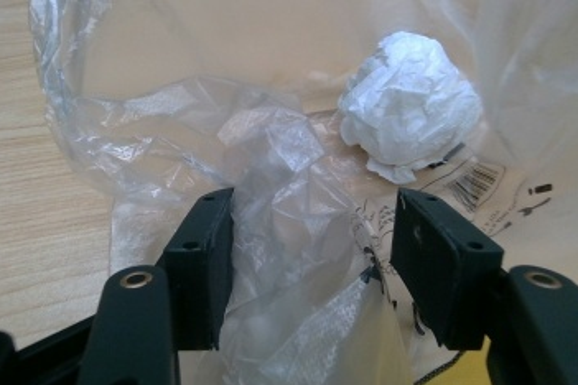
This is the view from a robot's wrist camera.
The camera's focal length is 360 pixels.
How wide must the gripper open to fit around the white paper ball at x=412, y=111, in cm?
roughly 4.7 centimeters
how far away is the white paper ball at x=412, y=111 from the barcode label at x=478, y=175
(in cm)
Approximately 5.6 centimeters.
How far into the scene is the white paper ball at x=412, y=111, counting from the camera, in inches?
Its depth is about 5.4 inches.
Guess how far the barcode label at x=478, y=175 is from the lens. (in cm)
Close to 16.6 centimeters.
